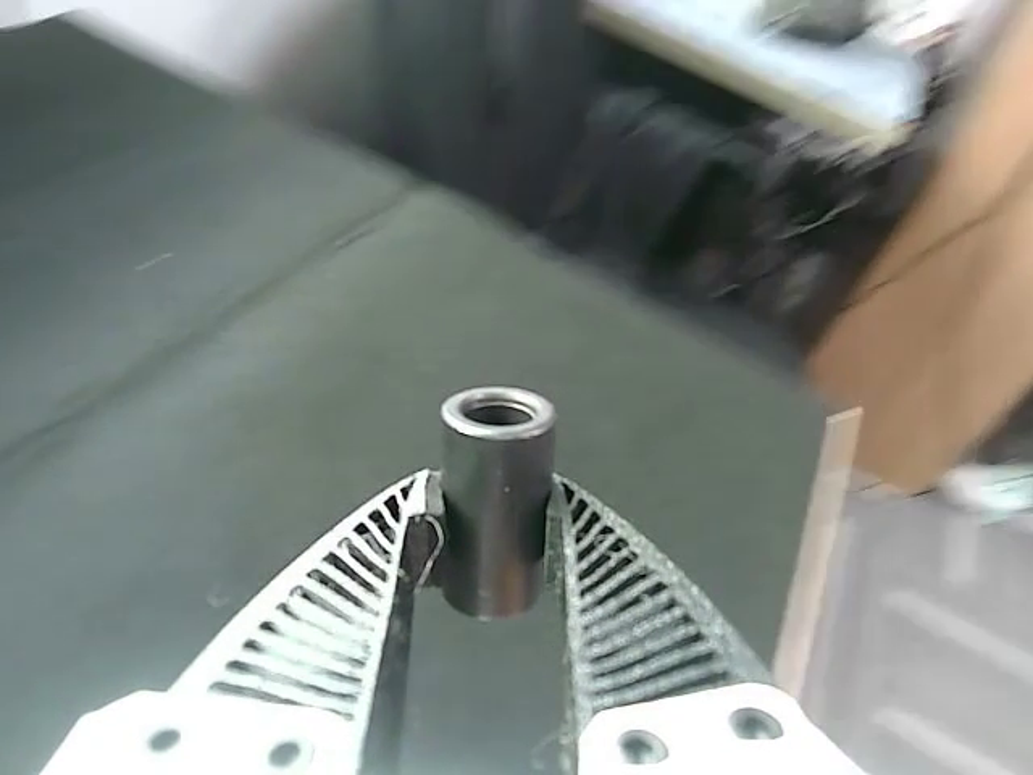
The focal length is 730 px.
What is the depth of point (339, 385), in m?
0.352
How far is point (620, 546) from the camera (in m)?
0.111
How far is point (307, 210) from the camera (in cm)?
44.9
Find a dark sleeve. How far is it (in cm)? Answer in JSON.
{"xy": [497, 444], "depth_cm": 11.8}
